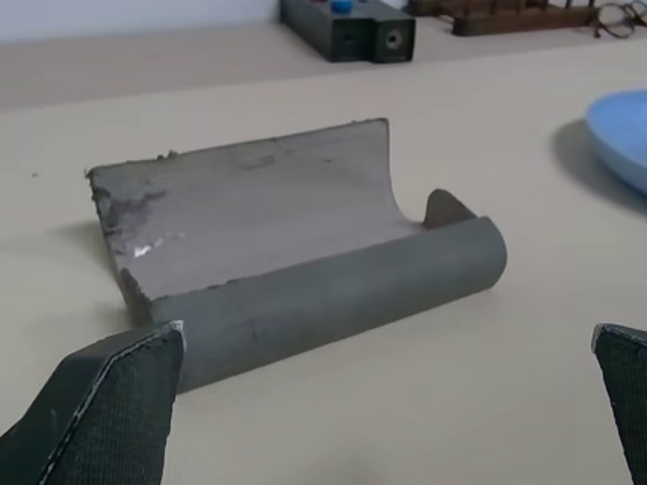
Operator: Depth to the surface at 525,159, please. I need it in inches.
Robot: 14.9 inches, roughly.
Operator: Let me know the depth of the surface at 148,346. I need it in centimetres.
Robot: Close to 8.8 centimetres.
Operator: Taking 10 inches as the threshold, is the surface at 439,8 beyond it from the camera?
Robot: yes
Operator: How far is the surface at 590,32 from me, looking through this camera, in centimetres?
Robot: The camera is 69.1 centimetres from the surface at 590,32.
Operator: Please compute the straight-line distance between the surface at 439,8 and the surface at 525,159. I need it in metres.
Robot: I get 0.411 metres.
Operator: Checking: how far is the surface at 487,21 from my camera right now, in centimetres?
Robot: I'd estimate 66.0 centimetres.
